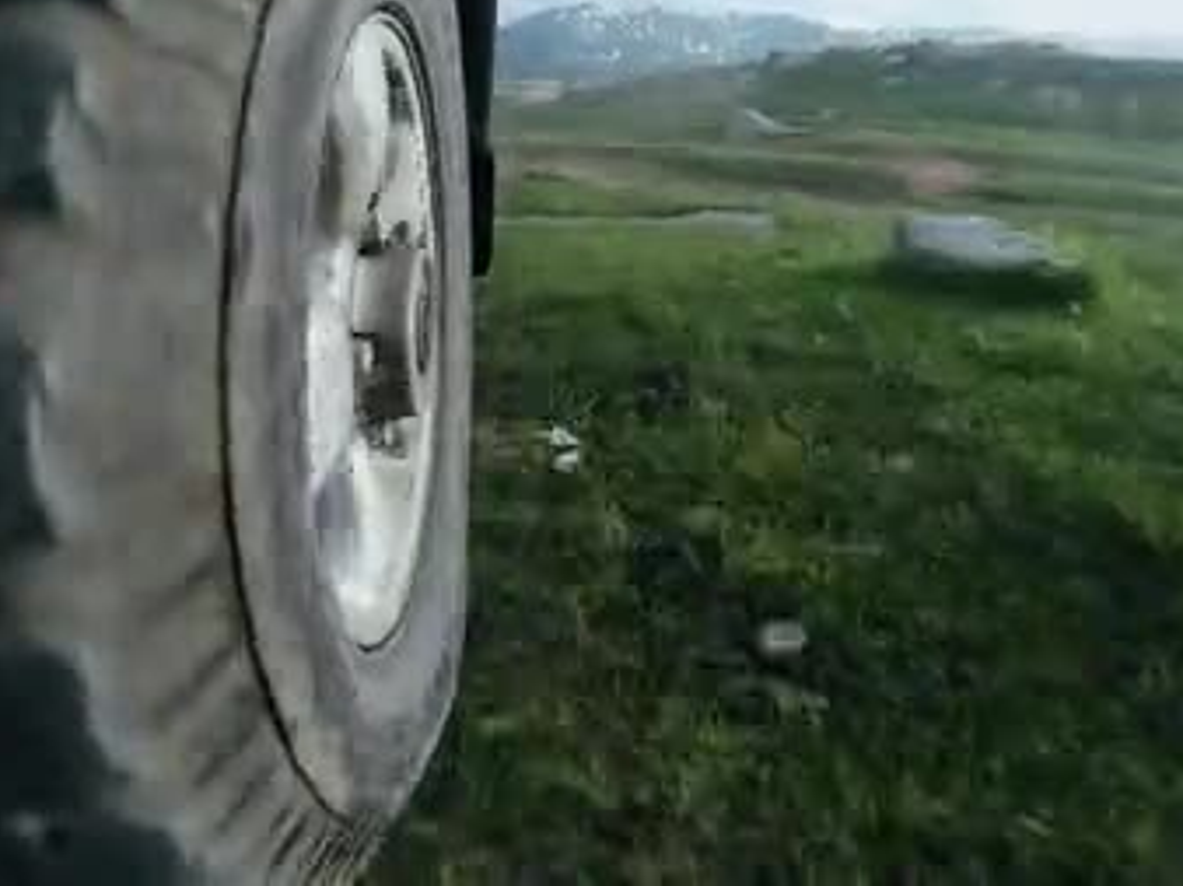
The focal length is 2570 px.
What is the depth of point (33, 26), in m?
1.328
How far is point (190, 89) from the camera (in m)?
1.381
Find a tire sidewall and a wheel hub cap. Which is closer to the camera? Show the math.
Tire sidewall: pixel (267, 344), depth ~ 141.4 cm
Wheel hub cap: pixel (372, 330), depth ~ 188.2 cm
Comparison: 141.4 < 188.2
Closer to the camera: tire sidewall
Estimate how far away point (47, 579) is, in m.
1.277
